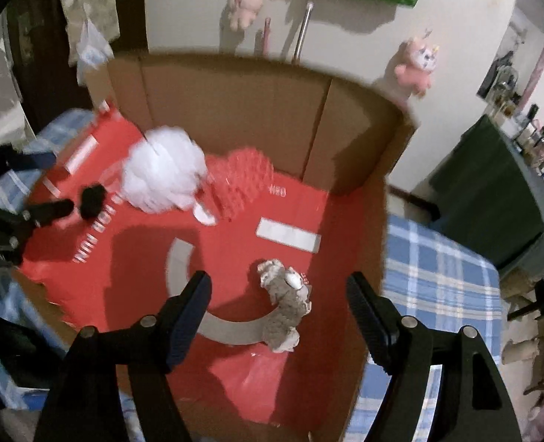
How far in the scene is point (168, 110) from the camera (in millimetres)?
233

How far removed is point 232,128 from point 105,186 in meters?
0.180

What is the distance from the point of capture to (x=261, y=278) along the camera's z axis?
0.178 m

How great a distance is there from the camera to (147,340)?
2.49 inches

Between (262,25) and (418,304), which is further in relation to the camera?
(262,25)

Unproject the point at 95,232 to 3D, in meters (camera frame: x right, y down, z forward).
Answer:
(-0.201, 0.014, 0.204)

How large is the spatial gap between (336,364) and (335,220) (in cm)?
15.0

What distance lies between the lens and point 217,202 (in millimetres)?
217

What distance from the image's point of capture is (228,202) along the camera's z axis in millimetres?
207

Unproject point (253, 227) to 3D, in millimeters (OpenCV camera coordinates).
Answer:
(-18, 7, 234)

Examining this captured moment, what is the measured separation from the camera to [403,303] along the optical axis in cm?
20.3

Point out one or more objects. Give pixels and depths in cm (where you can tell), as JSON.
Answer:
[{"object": "white pouf", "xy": [163, 172], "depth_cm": 18.9}, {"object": "dark table", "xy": [509, 201]}, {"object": "grey-beige plush toy", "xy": [284, 306], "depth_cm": 16.1}, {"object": "box", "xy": [353, 134], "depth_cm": 19.5}]

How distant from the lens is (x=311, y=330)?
179mm

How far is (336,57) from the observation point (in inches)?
30.72

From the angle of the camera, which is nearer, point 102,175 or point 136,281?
point 136,281

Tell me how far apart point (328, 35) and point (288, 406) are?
3.611ft

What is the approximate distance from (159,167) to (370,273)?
196mm

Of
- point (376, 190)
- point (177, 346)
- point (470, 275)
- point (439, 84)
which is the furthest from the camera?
point (439, 84)
